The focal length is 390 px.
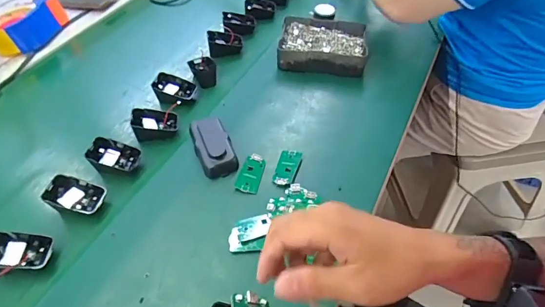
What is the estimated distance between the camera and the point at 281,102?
664mm

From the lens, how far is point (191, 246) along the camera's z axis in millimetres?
475

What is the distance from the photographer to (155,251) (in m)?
0.476

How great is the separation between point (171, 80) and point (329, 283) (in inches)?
19.87

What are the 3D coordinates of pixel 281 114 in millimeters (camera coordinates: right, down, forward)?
(16, -64, 635)

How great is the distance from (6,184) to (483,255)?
81.6 centimetres

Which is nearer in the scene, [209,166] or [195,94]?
[209,166]

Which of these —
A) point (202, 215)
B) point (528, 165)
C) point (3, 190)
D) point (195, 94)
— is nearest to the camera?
point (202, 215)

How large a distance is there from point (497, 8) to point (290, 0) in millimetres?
440

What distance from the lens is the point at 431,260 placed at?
281mm

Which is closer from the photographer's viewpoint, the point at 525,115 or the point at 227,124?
the point at 227,124

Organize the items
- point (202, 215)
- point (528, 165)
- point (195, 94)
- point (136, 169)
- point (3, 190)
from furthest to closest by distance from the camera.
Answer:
1. point (528, 165)
2. point (3, 190)
3. point (195, 94)
4. point (136, 169)
5. point (202, 215)

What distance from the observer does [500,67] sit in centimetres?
73.0

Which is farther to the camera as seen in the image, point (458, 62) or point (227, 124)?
point (458, 62)

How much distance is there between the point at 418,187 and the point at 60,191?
3.773ft

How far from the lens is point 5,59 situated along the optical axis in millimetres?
803

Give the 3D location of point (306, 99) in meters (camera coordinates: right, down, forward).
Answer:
(0.060, -0.093, 0.665)

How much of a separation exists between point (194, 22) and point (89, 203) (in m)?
0.637

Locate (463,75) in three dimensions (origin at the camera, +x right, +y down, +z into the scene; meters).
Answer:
(0.392, -0.160, 0.778)

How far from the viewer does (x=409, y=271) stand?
27.4cm

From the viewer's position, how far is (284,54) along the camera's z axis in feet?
2.239

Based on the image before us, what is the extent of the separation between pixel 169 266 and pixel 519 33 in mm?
695

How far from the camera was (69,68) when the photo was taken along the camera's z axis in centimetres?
88.0
